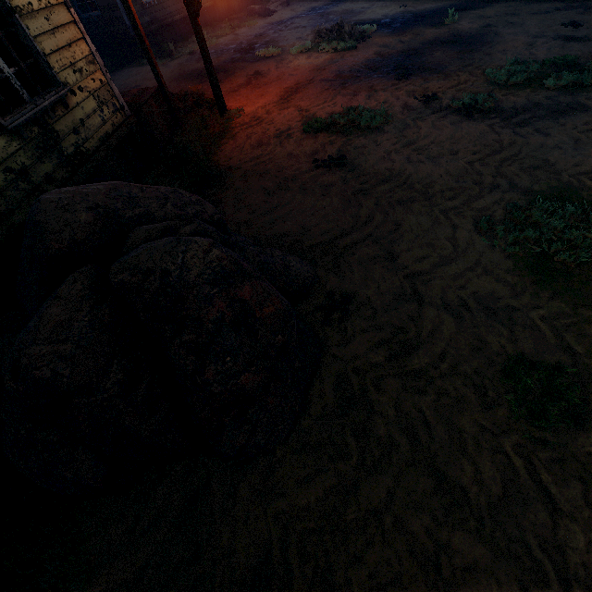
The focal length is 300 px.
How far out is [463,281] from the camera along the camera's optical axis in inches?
137

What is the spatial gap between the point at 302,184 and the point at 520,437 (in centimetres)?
464

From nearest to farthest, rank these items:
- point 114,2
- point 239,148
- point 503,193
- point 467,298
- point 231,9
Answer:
point 467,298 → point 503,193 → point 239,148 → point 114,2 → point 231,9

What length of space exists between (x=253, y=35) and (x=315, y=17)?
329 cm

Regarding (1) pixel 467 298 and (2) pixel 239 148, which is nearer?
(1) pixel 467 298

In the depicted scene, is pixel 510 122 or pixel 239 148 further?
pixel 239 148

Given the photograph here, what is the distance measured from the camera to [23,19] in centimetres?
403

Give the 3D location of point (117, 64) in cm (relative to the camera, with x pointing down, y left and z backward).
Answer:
(-1130, 873, -1444)

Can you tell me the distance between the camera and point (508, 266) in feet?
11.5

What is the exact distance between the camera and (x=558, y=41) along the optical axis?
7477 millimetres

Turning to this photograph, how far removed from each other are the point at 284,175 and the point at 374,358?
4062mm

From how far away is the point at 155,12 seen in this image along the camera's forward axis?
46.9ft

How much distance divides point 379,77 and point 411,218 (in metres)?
6.19

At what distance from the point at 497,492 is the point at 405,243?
2.79 meters

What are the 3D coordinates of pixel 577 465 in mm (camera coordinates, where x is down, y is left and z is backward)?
(1292, -2145, -2254)

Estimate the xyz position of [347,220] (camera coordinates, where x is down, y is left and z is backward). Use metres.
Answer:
(-1.14, -0.78, -4.49)

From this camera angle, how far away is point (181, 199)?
328 cm

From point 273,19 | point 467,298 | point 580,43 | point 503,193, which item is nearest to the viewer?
point 467,298

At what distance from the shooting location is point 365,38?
1044cm

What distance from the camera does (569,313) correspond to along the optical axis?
9.94 feet

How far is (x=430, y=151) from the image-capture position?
5.33m

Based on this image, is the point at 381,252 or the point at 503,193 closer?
the point at 381,252

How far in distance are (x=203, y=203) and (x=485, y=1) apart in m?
14.9
